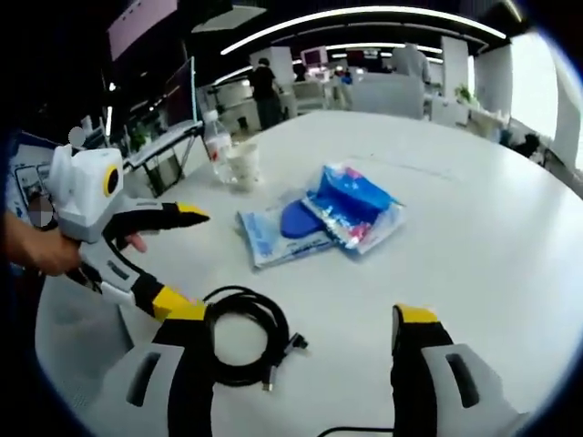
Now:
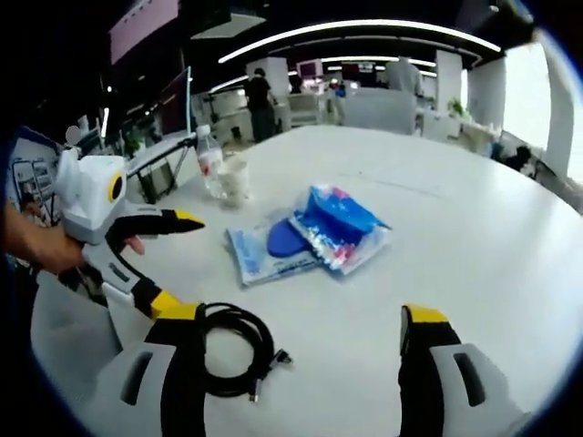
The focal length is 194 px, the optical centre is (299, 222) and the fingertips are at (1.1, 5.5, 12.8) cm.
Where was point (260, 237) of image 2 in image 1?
[273, 218]
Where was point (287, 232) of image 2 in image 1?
[300, 213]
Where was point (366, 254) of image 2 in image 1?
[382, 233]
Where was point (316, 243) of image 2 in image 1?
[331, 223]
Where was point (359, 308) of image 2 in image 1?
[376, 288]
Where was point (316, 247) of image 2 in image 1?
[331, 226]
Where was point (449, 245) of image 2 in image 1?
[462, 226]
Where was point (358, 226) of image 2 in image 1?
[374, 203]
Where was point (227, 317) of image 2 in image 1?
[240, 301]
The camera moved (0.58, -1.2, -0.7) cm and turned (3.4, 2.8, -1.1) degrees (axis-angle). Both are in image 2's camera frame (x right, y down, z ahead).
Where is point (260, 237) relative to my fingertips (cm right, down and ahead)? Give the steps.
Match in image 1: (273, 218)
Lens distortion: small
With the camera's turn undone = (273, 218) rotated by (-3.4, -2.8, 1.1) degrees = (263, 229)
Parallax in y = 229 − 237 = -8 px, too small to triangulate
Depth by eye ≈ 30.0 cm
Right of the camera = (x − centre x) × depth ÷ focal length = (260 − 299) × 30.0 ÷ 194 = -6.0 cm
Down from the camera = (y − centre y) × depth ÷ focal length = (237 − 222) × 30.0 ÷ 194 = 2.3 cm
From the fingertips = (right, down, depth) − fingertips = (-6.0, 2.3, 30.0) − (1.1, 5.5, 12.8) = (-7.1, -3.2, 17.2) cm
Between the fingers? no
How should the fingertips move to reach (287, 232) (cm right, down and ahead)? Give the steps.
Match in image 1: (300, 213)
Lens distortion: small
With the camera's turn undone = (300, 213) rotated by (-3.4, -2.8, 1.1) degrees = (291, 224)
Parallax in y = 224 − 232 = -8 px, too small to triangulate
Depth by eye ≈ 29.5 cm
Right of the camera = (x − centre x) × depth ÷ focal length = (287 − 299) × 29.5 ÷ 194 = -1.8 cm
Down from the camera = (y − centre y) × depth ÷ focal length = (232 − 222) × 29.5 ÷ 194 = 1.5 cm
From the fingertips = (right, down, depth) − fingertips = (-1.8, 1.5, 29.5) − (1.1, 5.5, 12.8) = (-2.9, -4.0, 16.7) cm
Between the fingers? no
